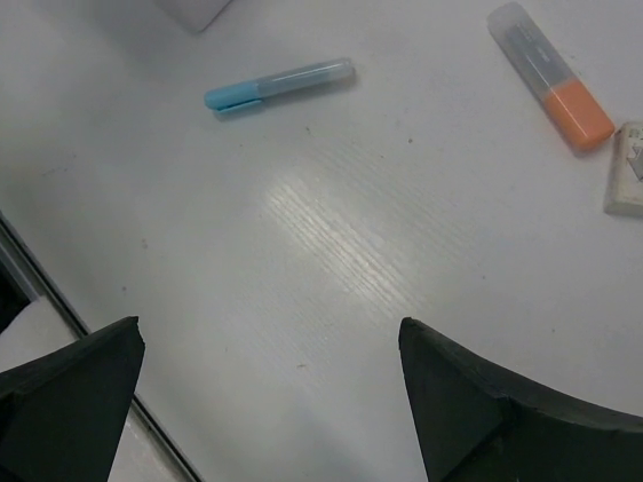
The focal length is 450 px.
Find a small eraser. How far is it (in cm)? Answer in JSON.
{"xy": [626, 172], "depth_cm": 26.5}
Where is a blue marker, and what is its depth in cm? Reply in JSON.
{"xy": [277, 85], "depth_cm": 34.4}
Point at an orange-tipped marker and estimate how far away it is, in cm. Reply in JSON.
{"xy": [550, 74], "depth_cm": 28.9}
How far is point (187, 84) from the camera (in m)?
0.385
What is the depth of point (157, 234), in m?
0.367
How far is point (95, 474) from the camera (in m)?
0.114
